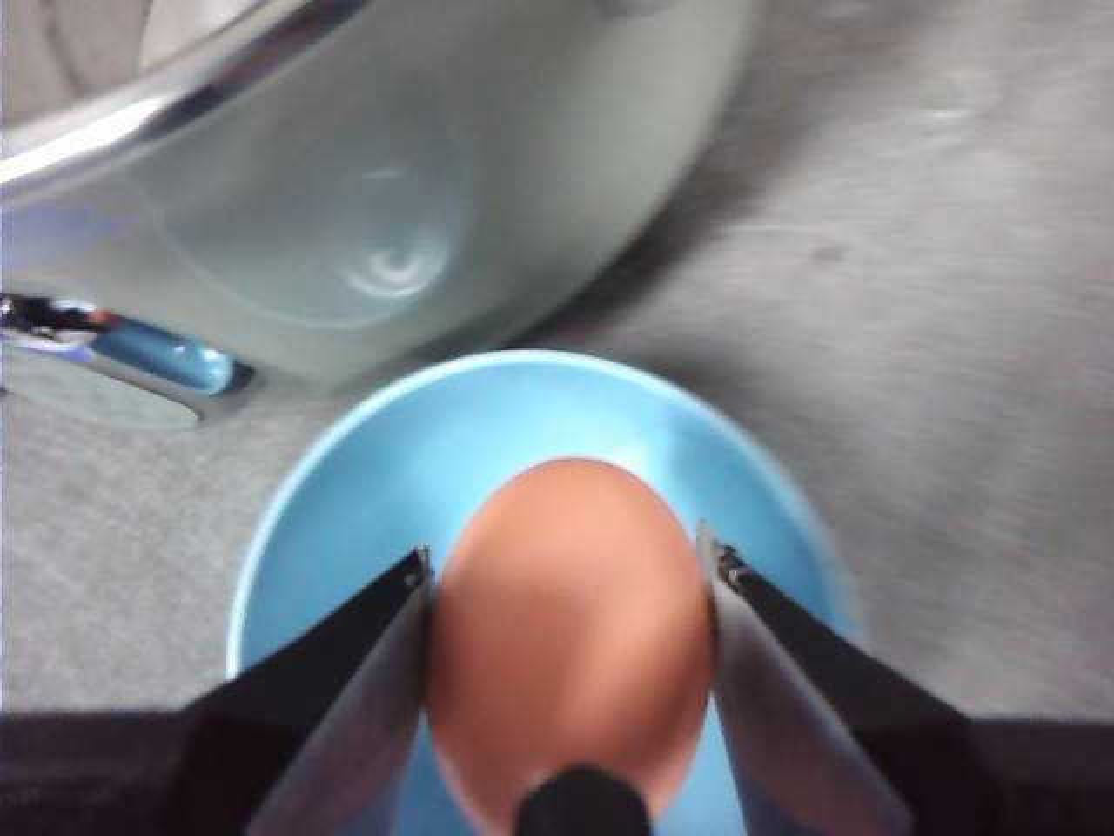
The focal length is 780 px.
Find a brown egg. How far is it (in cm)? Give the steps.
Location: (570, 643)
Edge pixels: (430, 651), (710, 639)
Size in the image = √((710 - 430)² + (651 - 639)²) = 280 px
Actual size ≈ 3.9 cm
Distance = focal length × actual size / size in the image = 780 × 3.9 / 280 = 10.9 cm
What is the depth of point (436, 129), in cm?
11.3
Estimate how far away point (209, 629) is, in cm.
22.4
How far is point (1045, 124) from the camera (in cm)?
20.6
